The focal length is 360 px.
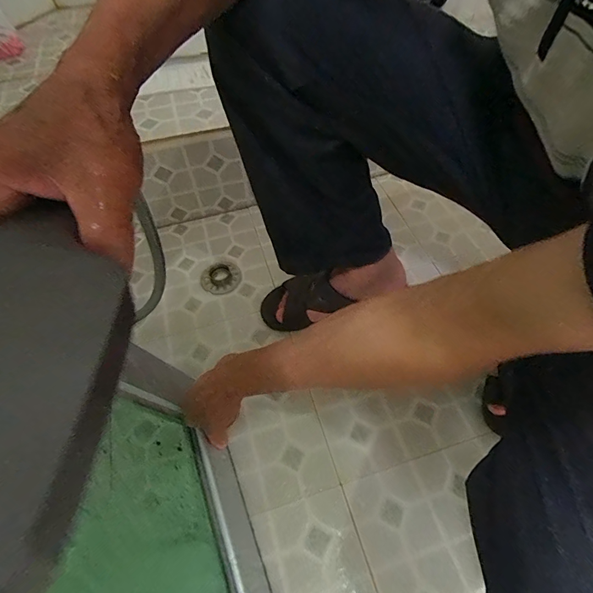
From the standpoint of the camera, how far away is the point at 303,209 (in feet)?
1.557

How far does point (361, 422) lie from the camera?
0.513m

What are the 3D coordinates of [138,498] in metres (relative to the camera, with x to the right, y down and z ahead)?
(-0.157, 0.202, 0.361)

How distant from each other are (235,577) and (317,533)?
0.120 m

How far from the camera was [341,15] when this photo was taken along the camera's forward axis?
12.69 inches

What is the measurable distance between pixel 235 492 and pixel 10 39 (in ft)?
3.302

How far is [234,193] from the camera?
753mm

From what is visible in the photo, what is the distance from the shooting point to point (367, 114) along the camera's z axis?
376mm

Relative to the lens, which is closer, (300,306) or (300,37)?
(300,37)

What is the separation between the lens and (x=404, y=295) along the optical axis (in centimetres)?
30.1

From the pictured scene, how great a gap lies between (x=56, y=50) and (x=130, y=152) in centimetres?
98.4

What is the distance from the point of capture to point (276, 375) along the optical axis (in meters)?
0.347

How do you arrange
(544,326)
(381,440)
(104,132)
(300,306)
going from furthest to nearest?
1. (300,306)
2. (381,440)
3. (544,326)
4. (104,132)

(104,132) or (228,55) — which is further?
(228,55)

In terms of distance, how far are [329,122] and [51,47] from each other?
0.886 meters

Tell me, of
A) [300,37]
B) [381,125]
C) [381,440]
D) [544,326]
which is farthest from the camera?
[381,440]

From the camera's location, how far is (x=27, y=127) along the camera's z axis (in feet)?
0.552

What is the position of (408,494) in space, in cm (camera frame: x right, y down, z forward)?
(14.6, 25.8, 47.0)

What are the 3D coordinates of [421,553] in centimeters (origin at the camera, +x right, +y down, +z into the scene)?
(15.1, 31.0, 43.7)

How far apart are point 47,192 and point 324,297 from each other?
458 millimetres

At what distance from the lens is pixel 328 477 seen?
482 millimetres

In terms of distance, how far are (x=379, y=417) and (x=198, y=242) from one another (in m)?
0.464

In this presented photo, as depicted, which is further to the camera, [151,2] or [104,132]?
[151,2]
